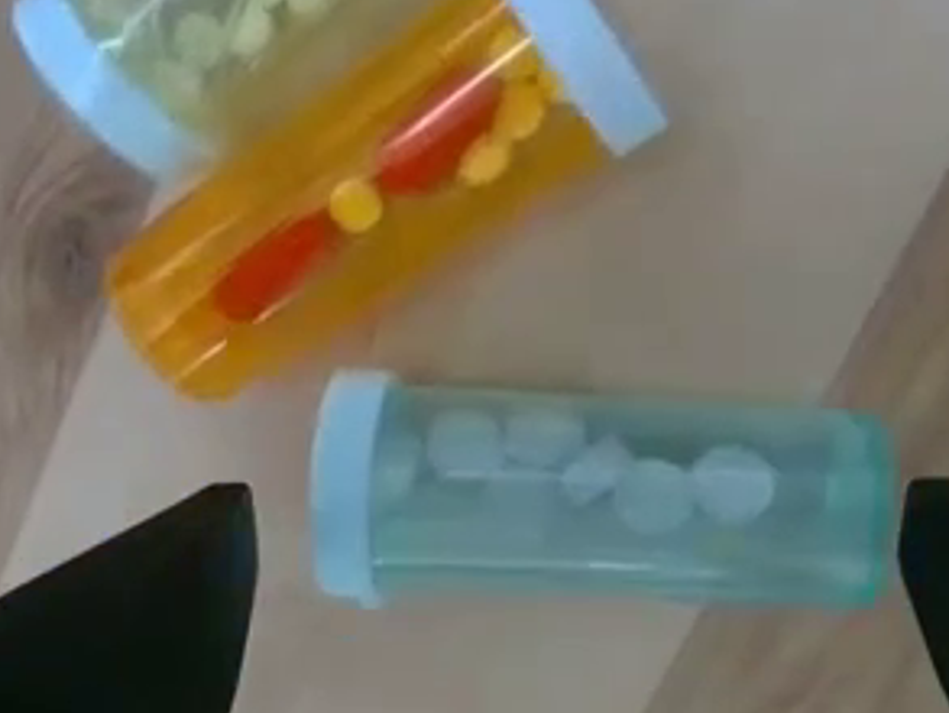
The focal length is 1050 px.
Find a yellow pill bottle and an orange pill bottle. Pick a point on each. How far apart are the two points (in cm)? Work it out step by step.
Yellow pill bottle: pixel (208, 14), depth ≈ 11.0 cm
Orange pill bottle: pixel (497, 105), depth ≈ 11.9 cm
Gap across the image ≈ 3.1 cm
Depth gap = 11.9 - 11.0 = 0.9 cm
Total distance = √(gap across the image² + depth gap²) = √(3.1² + 0.9²) = 3.2 cm
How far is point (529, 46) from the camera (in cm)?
11.3
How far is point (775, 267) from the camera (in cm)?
12.8
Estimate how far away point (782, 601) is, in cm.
12.1
